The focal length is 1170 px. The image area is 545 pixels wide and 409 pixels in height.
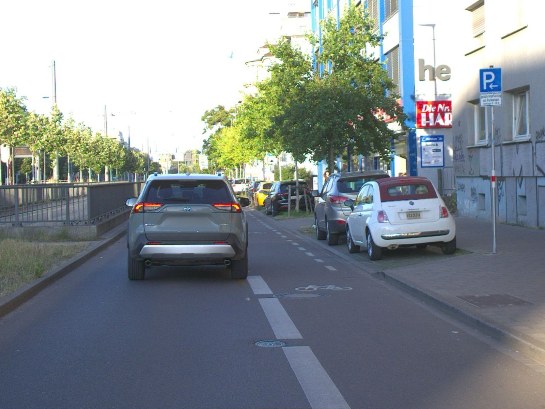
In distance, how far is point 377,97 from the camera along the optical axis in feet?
110

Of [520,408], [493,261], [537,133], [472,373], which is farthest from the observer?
[537,133]

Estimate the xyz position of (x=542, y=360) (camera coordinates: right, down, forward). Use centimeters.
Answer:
(224, 128, 967)

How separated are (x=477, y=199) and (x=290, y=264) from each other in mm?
15397

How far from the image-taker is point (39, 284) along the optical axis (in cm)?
1598

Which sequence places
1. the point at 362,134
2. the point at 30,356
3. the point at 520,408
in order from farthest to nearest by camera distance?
1. the point at 362,134
2. the point at 30,356
3. the point at 520,408

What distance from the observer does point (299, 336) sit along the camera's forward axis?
11.4 metres

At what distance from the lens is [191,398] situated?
831 cm

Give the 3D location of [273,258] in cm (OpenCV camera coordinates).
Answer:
(1, 105, 2304)

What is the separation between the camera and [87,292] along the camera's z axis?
53.1 ft

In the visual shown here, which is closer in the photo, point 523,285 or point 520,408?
point 520,408

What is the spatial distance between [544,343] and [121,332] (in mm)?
4243

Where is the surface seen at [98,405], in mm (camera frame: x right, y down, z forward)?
(-1195, 1371, 8037)

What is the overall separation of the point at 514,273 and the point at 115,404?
32.3ft

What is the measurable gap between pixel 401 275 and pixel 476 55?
60.9 ft

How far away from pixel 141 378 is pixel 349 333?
10.4 feet

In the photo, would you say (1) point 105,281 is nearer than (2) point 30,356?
No

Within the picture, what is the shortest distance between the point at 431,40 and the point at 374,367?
35650 millimetres

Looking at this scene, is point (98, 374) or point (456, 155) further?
point (456, 155)

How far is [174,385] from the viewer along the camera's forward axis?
8.72 metres

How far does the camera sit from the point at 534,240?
75.8 feet

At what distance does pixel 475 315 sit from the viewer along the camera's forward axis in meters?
12.3

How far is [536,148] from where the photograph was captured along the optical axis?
28481 mm
